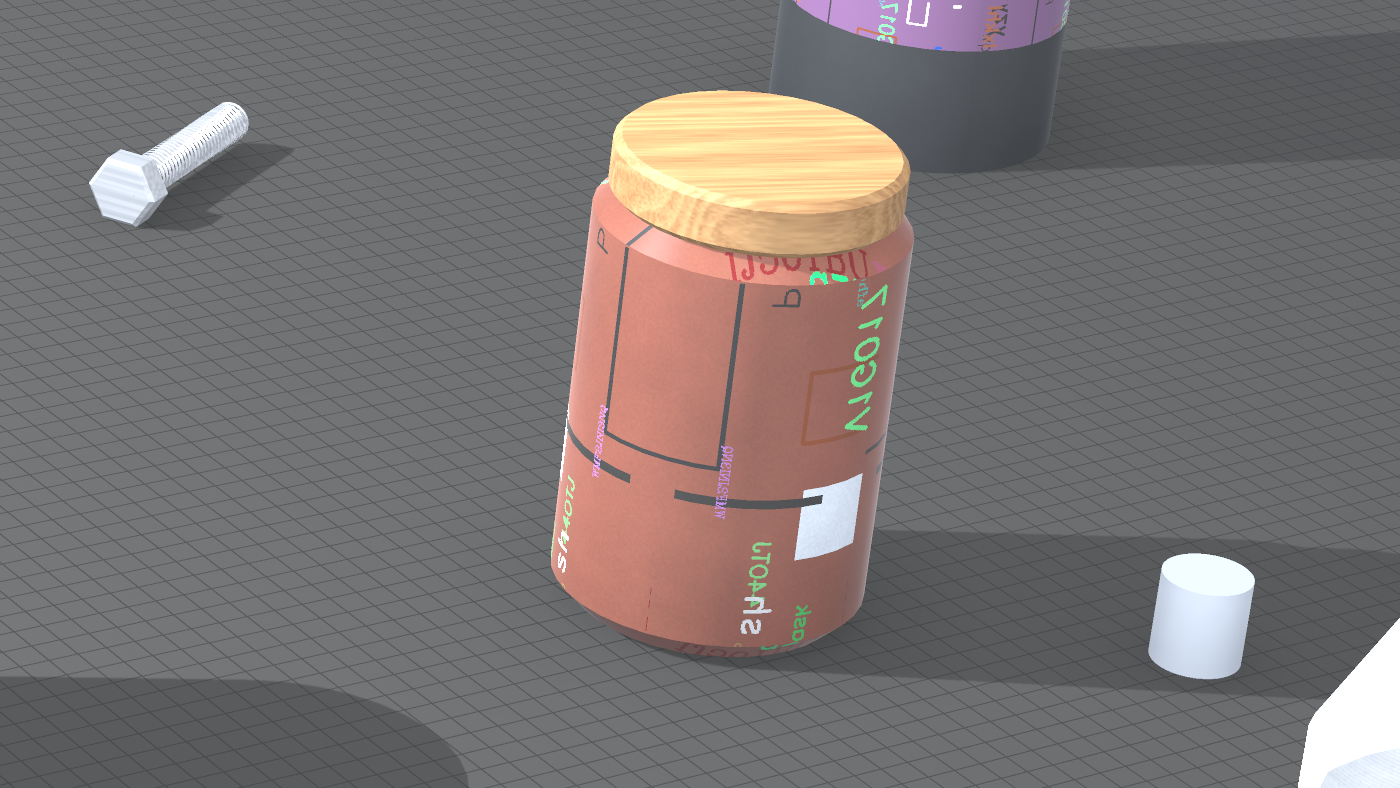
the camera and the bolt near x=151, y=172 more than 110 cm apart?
Yes

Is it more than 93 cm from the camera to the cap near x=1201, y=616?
Yes

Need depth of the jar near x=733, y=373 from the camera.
160 cm

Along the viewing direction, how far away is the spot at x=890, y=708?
162 cm

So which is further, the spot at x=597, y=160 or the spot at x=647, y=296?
The spot at x=597, y=160

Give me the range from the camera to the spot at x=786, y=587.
163 cm

